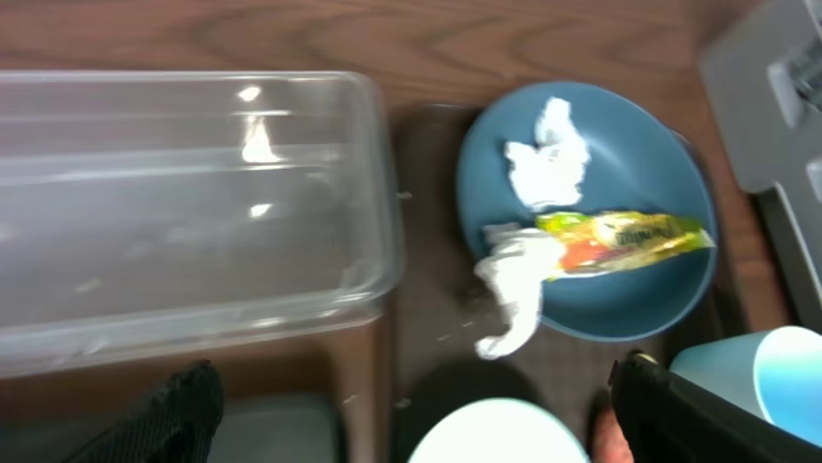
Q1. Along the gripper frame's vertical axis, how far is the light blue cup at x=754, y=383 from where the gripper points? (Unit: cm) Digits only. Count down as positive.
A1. 11.5

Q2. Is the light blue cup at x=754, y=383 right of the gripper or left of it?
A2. right

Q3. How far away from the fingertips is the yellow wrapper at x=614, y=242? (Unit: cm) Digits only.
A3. 29.1

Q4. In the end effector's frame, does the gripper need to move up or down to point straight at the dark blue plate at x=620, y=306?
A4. down

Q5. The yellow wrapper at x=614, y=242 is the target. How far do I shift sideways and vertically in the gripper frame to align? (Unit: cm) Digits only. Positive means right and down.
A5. 16.2, 8.3

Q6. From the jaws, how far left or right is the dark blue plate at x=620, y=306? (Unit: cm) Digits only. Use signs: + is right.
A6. 15.9

